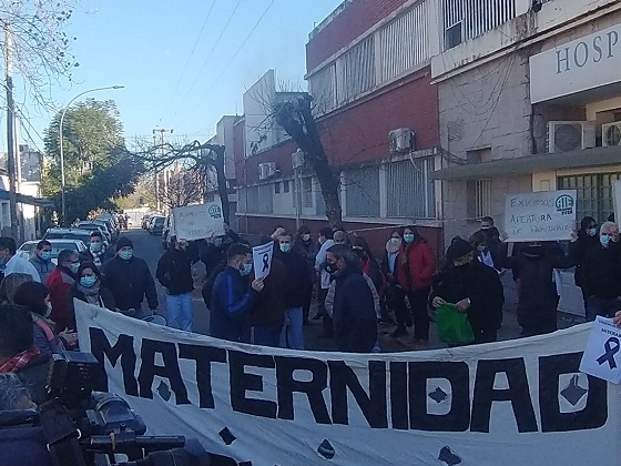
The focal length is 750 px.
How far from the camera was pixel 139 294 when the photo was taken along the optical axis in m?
9.29

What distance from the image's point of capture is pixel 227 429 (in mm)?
4686

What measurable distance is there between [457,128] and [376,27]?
5.91m

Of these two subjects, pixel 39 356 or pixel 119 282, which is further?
pixel 119 282

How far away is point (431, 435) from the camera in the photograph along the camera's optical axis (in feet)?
14.4

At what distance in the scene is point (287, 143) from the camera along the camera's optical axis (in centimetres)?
2959

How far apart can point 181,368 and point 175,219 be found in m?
7.01

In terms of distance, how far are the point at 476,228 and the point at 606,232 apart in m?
6.60

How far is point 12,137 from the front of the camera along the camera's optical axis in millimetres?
21532

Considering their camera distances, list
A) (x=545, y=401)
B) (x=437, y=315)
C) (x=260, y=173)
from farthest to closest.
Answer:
(x=260, y=173) > (x=437, y=315) > (x=545, y=401)

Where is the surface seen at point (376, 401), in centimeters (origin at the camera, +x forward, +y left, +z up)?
(452, -40, -102)

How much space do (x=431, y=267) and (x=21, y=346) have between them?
8535 mm

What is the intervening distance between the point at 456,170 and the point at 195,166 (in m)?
19.9

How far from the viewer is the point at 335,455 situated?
4495 mm

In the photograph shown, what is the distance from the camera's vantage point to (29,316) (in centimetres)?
338

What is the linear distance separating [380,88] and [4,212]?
23593 millimetres

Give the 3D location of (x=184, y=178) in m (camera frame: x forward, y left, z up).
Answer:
(53.13, 8.90, 3.88)

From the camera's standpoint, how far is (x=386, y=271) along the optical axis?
41.2 ft

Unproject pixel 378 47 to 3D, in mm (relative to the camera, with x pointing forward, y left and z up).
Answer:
(20043, -1813, 4936)

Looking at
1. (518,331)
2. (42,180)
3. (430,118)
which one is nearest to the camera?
(518,331)

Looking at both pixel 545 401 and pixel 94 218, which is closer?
pixel 545 401

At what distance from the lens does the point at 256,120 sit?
3658 cm

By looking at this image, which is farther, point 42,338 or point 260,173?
point 260,173
